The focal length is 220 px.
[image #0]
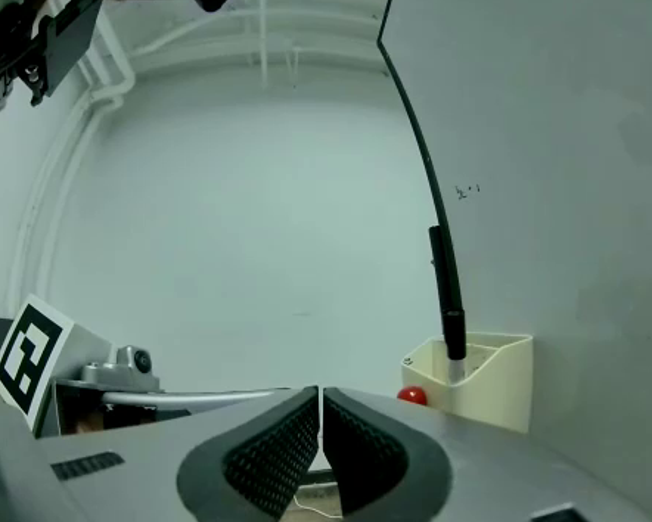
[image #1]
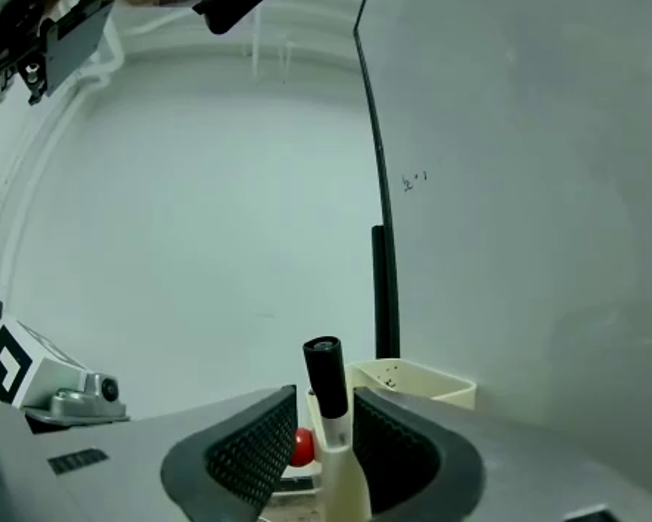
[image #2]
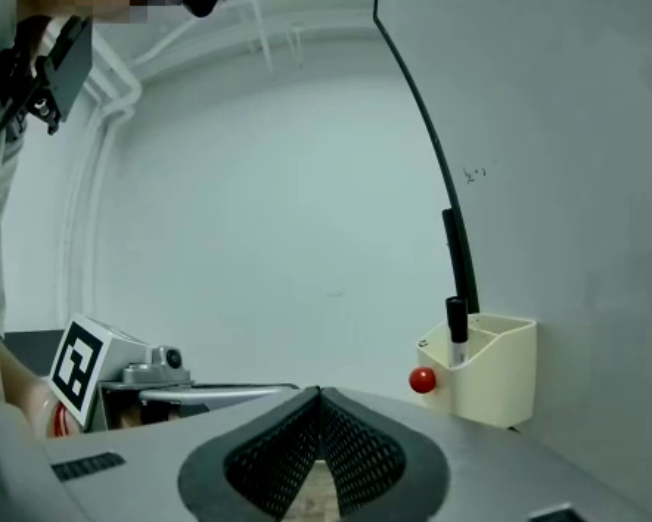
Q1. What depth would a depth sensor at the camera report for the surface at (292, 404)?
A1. about 0.09 m

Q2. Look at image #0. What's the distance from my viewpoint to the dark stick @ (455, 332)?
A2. about 0.16 m

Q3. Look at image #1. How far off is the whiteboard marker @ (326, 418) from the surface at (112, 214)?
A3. about 1.81 m

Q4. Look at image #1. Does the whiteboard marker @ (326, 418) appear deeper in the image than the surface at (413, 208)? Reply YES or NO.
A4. NO

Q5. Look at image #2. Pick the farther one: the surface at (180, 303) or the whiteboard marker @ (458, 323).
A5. the surface at (180, 303)

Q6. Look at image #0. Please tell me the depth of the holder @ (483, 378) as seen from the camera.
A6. about 0.16 m

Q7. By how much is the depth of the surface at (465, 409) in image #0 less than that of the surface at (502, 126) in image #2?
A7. 0.04 m

